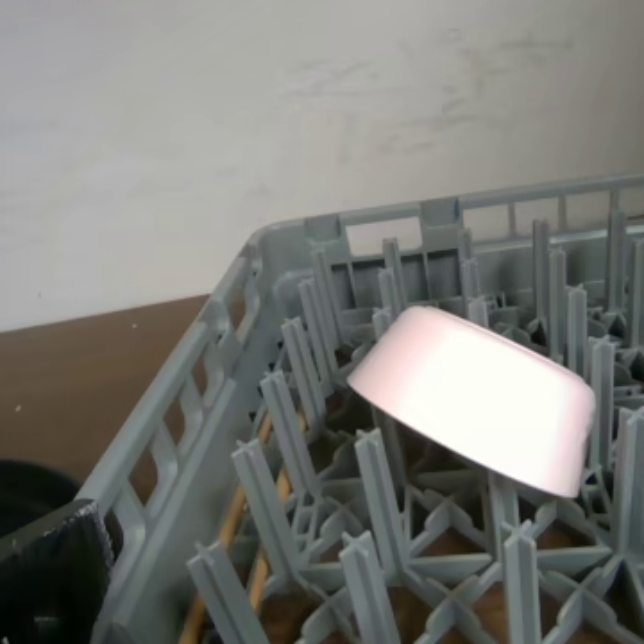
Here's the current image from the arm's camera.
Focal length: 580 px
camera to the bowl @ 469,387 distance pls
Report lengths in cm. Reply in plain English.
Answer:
The z-distance from the camera to the bowl @ 469,387 is 24.0 cm.
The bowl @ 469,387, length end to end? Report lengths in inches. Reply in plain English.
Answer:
Physically, the bowl @ 469,387 is about 4.1 in in length.
